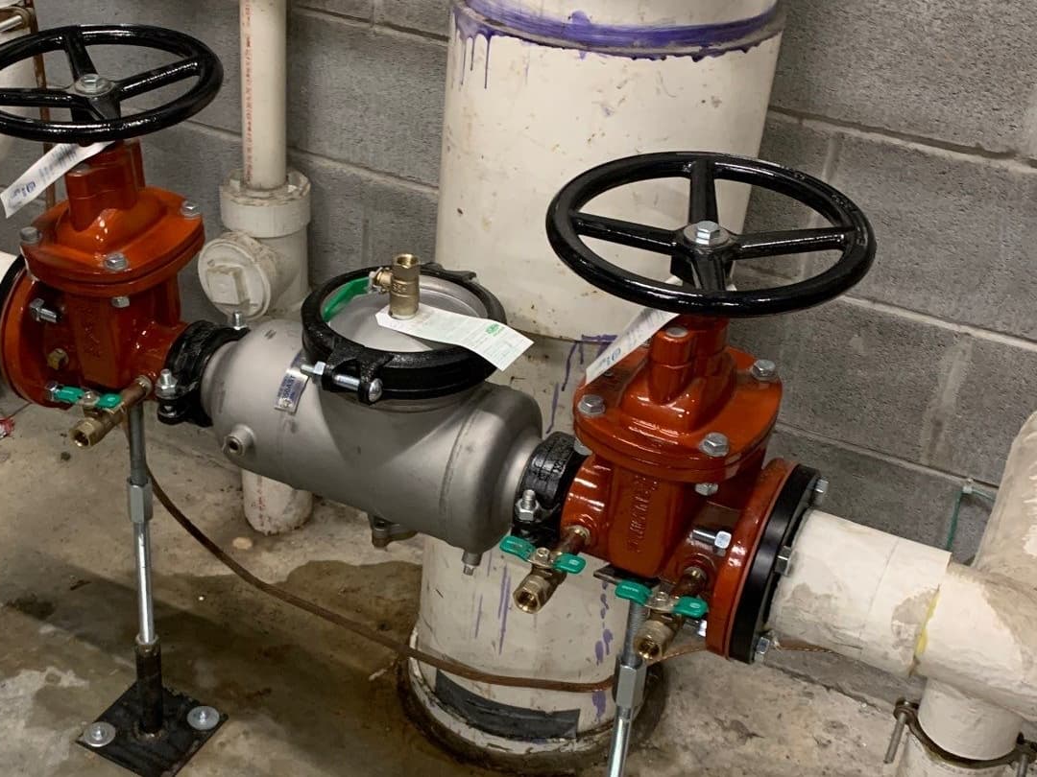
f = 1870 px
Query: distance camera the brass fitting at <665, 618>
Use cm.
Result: The depth is 159.6 centimetres.
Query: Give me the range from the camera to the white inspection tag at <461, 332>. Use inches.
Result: That's 64.3 inches.
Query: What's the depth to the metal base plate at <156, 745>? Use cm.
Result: I'd say 216.3 centimetres.
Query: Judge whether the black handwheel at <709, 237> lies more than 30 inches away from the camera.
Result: yep
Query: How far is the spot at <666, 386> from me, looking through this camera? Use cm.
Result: Around 154.1 centimetres.
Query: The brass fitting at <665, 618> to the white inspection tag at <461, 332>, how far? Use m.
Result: I'd say 0.303 metres.
